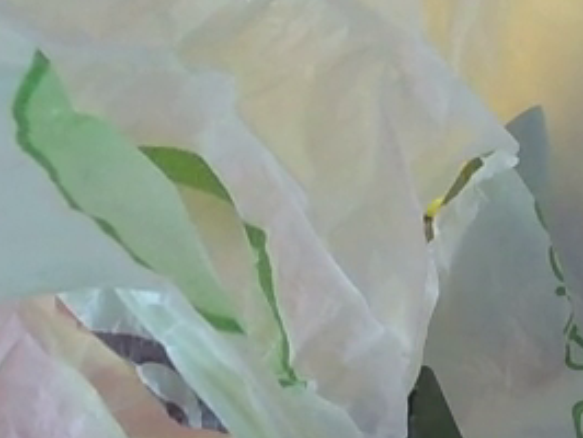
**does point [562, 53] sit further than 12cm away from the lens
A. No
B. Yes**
B

